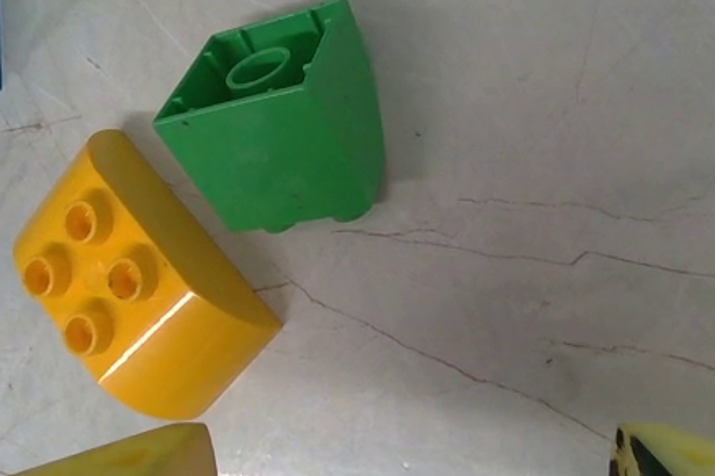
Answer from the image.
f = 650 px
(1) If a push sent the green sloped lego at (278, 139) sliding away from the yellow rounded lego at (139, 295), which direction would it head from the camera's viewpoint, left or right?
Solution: right
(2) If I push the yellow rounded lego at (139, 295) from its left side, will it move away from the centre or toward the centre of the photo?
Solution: toward the centre
